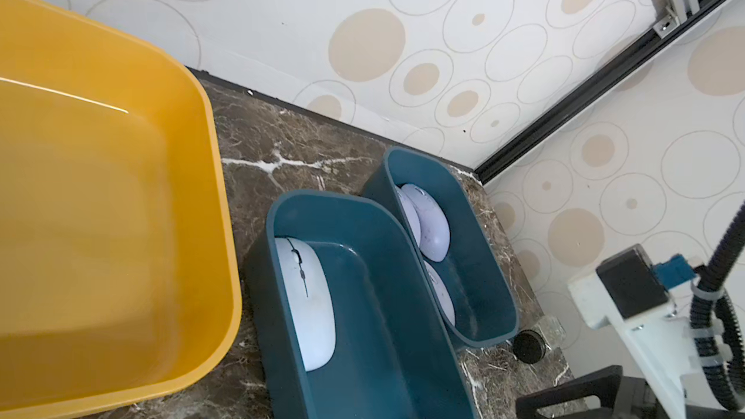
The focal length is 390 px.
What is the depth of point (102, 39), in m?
0.281
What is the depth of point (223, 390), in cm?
27.6
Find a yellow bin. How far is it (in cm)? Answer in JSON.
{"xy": [44, 298], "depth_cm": 23.0}
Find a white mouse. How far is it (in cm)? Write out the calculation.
Pixel: (302, 271)
Endpoints: (293, 238), (325, 363)
Apparent span = √((325 - 293)² + (363 - 238)²) = 129 px
Physical span ≈ 10.6 cm
Depth = focal length · physical span / apparent span = 390 · 10.6 / 129 = 32.0 cm
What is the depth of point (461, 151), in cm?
79.5
